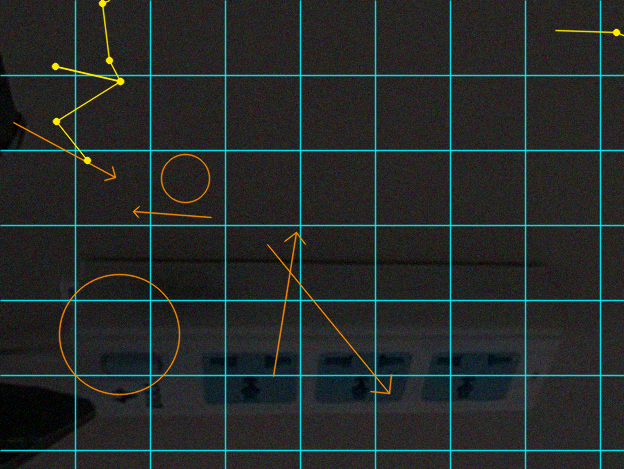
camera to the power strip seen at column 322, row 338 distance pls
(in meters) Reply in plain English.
From the look of it, the power strip seen at column 322, row 338 is 0.336 metres from the camera.
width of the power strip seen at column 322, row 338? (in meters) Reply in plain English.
Side to side, the width of the power strip seen at column 322, row 338 is about 0.059 metres.
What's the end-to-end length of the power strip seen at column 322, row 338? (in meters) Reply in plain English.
The longest measurement of the power strip seen at column 322, row 338 is around 0.172 metres.
